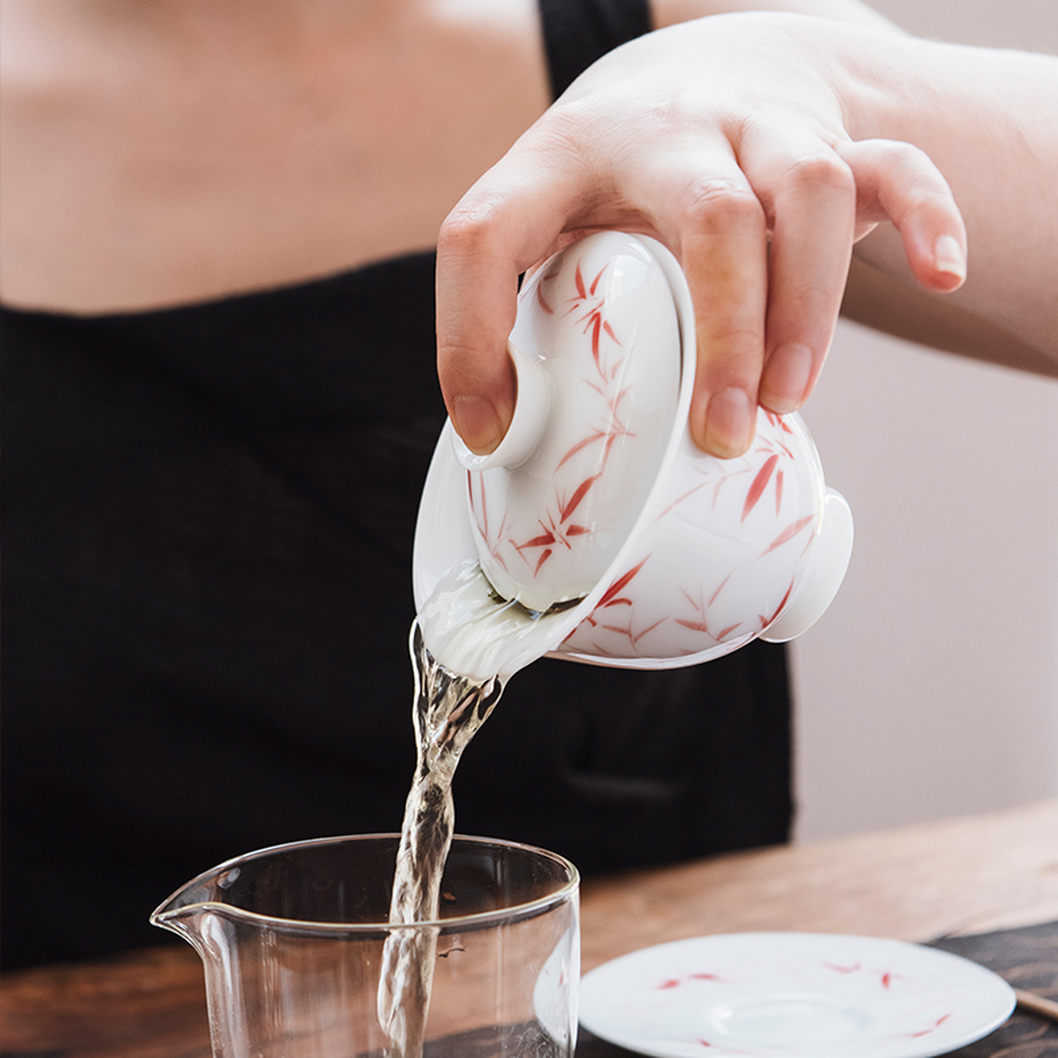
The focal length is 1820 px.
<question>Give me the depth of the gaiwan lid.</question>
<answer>~35.8 centimeters</answer>
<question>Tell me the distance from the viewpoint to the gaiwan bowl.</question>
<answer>~35.1 centimeters</answer>
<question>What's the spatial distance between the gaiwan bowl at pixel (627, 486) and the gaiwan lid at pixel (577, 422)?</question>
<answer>~1.7 centimeters</answer>
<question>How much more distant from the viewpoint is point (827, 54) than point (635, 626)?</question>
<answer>~6.8 centimeters</answer>
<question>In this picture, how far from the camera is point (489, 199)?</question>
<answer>~37.0 centimeters</answer>
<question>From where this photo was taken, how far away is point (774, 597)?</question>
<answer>~38.4 centimeters</answer>
